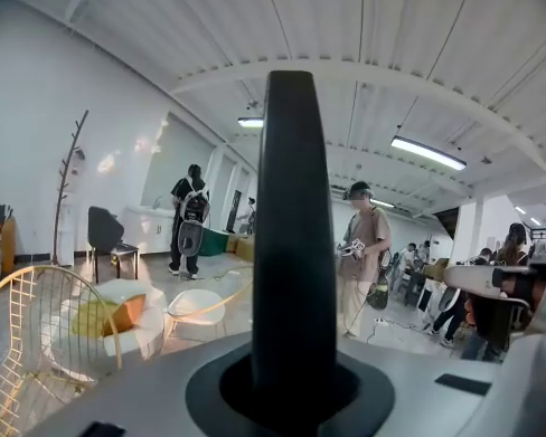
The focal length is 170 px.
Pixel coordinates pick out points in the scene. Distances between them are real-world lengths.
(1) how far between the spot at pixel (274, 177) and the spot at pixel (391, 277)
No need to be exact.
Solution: 4.9m.
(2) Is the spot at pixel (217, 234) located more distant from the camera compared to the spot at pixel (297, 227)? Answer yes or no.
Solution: Yes.
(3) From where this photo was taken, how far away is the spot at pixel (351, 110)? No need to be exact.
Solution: 2.1m.
